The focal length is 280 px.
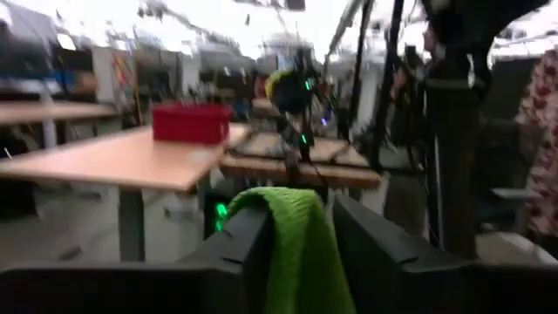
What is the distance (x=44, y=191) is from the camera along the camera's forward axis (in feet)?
9.670

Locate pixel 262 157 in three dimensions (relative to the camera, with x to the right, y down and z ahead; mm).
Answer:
(-98, -10, 1529)

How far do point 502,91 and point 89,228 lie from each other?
4.184 meters

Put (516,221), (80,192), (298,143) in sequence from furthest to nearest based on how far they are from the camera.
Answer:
(80,192)
(516,221)
(298,143)

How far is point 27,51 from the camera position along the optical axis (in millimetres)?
3074

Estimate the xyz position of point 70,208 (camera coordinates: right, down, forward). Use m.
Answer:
(-2.015, 0.465, 2.671)

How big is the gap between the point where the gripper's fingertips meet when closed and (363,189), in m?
1.264

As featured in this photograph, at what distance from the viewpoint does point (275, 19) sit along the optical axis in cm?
471.2

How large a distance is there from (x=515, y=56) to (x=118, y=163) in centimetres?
365.3

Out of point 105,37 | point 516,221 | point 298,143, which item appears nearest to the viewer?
point 298,143

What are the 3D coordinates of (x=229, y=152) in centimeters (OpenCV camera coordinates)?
(-29.0, -4.0, 160.6)

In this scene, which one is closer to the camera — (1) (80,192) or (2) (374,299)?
(2) (374,299)

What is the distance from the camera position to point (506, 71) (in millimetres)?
2936

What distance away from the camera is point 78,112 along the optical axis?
2.678 meters

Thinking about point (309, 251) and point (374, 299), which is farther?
point (309, 251)

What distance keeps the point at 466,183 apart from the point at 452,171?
2.1 centimetres

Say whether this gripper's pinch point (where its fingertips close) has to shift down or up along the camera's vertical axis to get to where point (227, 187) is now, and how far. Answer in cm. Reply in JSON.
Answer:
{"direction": "down", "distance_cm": 17.3}

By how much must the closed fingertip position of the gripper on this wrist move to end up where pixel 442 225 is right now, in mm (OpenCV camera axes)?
(177, 58, 216)

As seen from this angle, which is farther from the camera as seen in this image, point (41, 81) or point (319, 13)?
point (319, 13)

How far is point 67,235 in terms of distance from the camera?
221.6 cm

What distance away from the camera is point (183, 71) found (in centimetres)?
492.0

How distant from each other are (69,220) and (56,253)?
0.547m

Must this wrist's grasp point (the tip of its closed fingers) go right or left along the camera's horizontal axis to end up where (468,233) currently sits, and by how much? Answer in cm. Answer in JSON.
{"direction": "right", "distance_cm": 20.4}

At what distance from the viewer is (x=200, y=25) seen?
15.666 feet

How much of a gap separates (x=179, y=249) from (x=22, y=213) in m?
1.580

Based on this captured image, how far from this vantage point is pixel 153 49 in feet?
15.354

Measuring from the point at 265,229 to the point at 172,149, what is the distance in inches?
63.21
